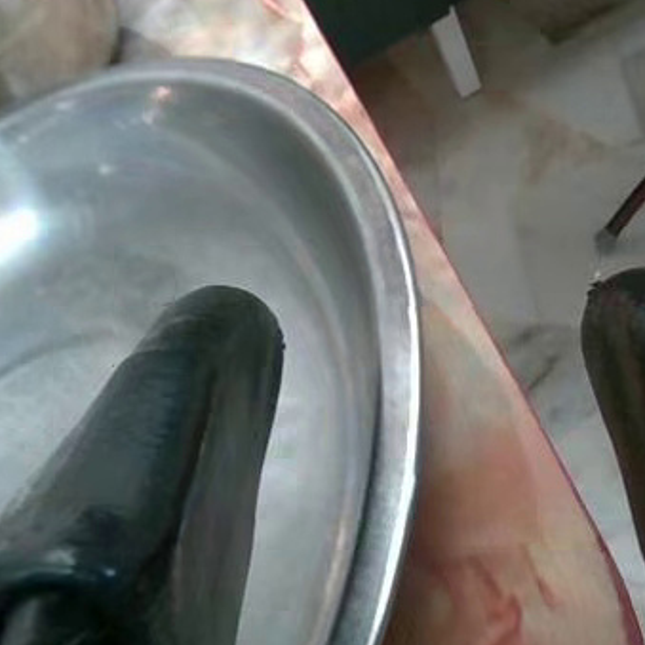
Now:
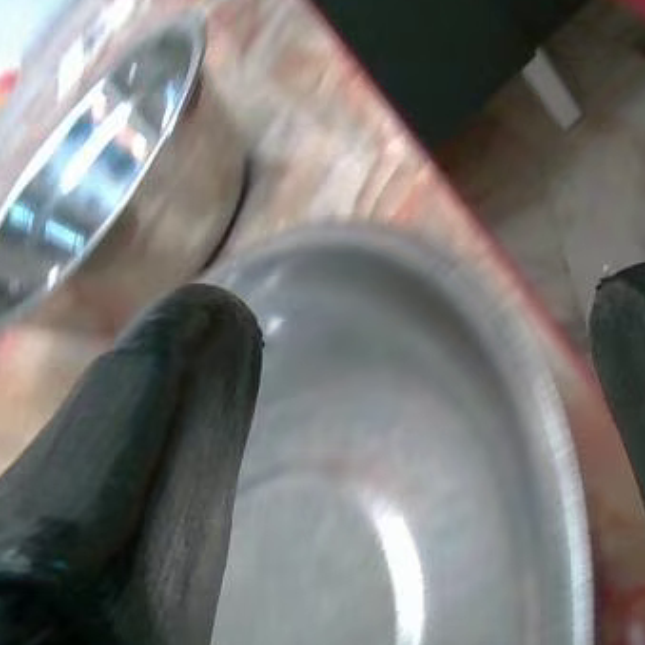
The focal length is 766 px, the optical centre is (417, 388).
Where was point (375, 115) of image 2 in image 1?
[293, 16]
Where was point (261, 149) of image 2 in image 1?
[142, 22]
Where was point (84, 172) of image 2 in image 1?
out of view
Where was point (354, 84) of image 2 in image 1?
out of view
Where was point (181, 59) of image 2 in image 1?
out of view
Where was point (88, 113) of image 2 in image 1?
out of view
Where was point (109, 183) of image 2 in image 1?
out of view
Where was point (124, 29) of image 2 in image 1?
out of view
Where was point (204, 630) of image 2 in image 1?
on the gripper
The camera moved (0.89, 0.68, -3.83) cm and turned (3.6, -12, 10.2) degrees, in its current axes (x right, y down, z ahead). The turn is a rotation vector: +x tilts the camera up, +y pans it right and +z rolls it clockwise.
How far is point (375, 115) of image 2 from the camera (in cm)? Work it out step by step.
Match in image 1: (293, 16)
Lens distortion: small
Without the rotation = (293, 16) rotated by (-3.6, 12, -10.2) degrees = (398, 93)
Disparity in x = 398 - 375 = 23 px
Pixels from centre = 398 - 417 = -19 px
Depth = (focal length × move right - pixels from centre × move ahead) / disparity = (766 × 0.89 - (-19) × (-3.83)) / 23 = (681.74 - 72.77) / 23 = 608.97 / 23 = 26.5 cm
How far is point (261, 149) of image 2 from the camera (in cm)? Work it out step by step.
Match in image 1: (142, 22)
Lens distortion: small
Without the rotation = (142, 22) rotated by (-3.6, 12, -10.2) degrees = (266, 134)
Disparity in y = 134 - 149 = -15 px
Pixels from centre = 134 - 388 = -254 px
Depth = (focal length × move down - pixels from centre × move ahead) / disparity = (766 × 0.68 - (-254) × (-3.83)) / (-15) = (520.88 - 972.82) / (-15) = -451.94 / (-15) = 30.1 cm
